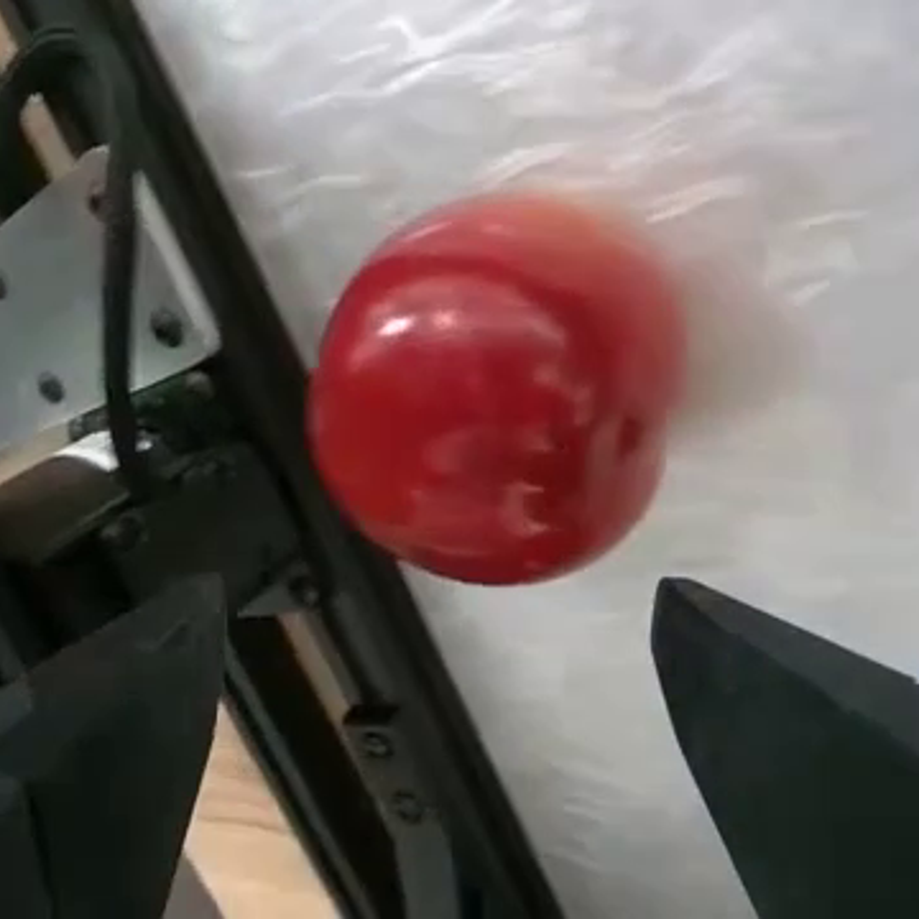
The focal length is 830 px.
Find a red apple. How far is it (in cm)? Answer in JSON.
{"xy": [493, 396], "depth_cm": 13.4}
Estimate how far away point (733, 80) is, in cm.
13.9
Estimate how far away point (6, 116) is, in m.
0.203
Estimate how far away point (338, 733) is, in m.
0.269
